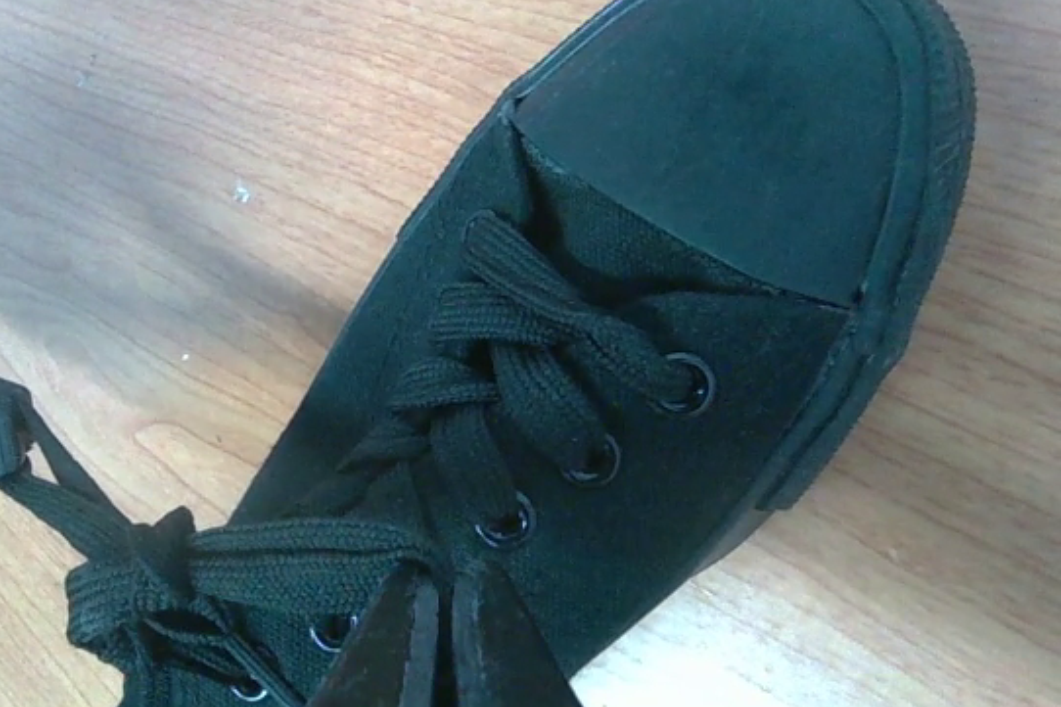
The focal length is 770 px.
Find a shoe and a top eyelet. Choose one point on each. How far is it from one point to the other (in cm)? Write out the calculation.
Shoe: pixel (633, 320), depth ≈ 11.2 cm
Top eyelet: pixel (693, 406), depth ≈ 11.2 cm
Difference in the image plane ≈ 1.6 cm
Depth difference = 11.2 − 11.2 = 0.0 cm
Distance = √(difference in the image plane² + depth difference²) = √(1.6² + 0.0²) = 1.6 cm
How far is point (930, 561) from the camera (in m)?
0.130
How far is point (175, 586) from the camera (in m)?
0.119
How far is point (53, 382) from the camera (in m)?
0.251
